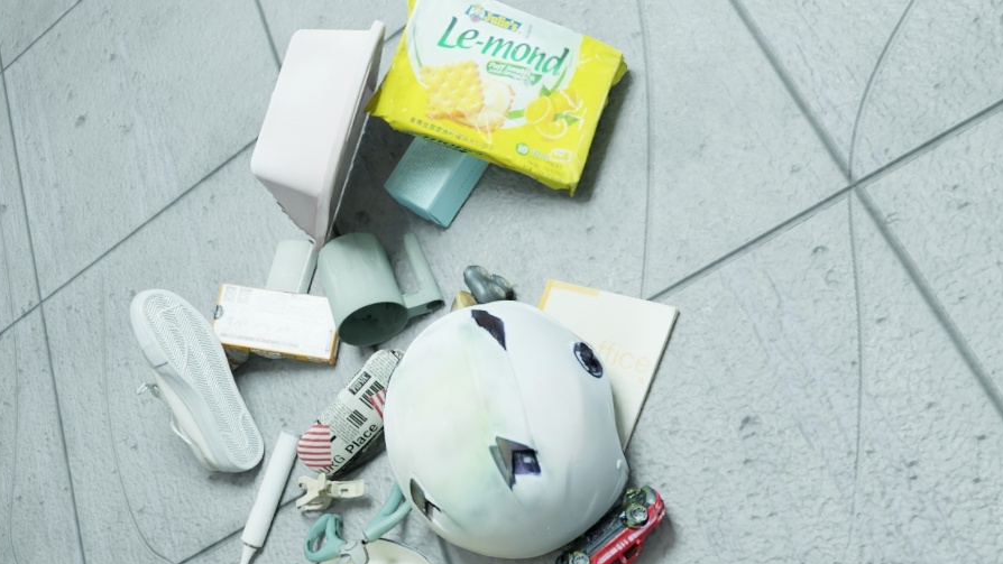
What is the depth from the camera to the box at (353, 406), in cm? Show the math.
Edges: (402, 352), (305, 466)
Physical size across the view ≈ 16.3 cm
Size in pixels = √((402 − 305)² + (466 − 352)²) = 150 px
Focal length ≈ 1030 px
Distance = focal length × physical size ÷ size in pixels = 1030 × 16.3 ÷ 150 = 111.9 cm
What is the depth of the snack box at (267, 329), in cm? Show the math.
Edges: (212, 322), (338, 338)
Physical size across the view ≈ 15.1 cm
Size in pixels = √((338 − 212)² + (338 − 322)²) = 127 px
Distance = focal length × physical size ÷ size in pixels = 1030 × 15.1 ÷ 127 = 122.5 cm
